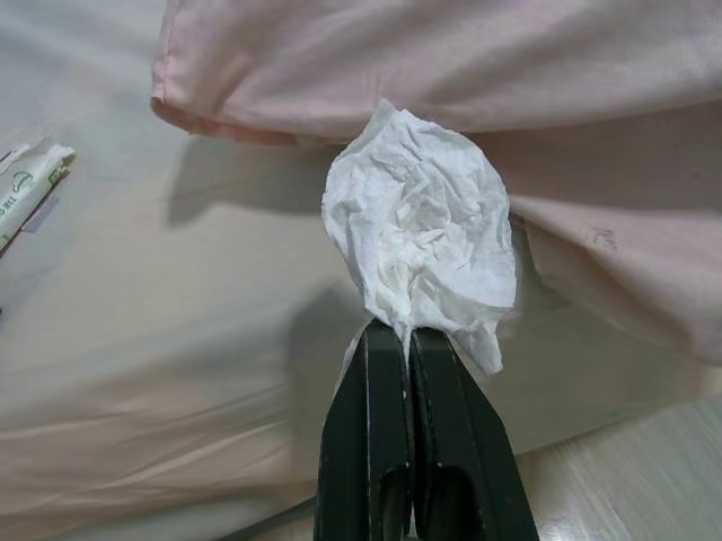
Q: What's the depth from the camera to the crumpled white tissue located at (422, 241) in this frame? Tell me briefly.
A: 4.4 inches from the camera.
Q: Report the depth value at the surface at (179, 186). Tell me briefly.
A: Maybe 9.6 inches.
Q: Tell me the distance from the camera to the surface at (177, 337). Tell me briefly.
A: Looks like 7.9 inches.
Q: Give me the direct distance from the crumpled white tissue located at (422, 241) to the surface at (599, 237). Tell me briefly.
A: Looks like 3.7 inches.
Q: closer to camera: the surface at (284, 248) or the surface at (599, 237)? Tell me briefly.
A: Going with the surface at (599, 237).
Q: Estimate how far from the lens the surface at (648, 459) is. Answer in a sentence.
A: Its depth is about 20.7 inches.
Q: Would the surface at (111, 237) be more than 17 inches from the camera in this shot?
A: No.
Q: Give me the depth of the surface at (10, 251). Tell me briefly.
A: Roughly 9.3 inches.
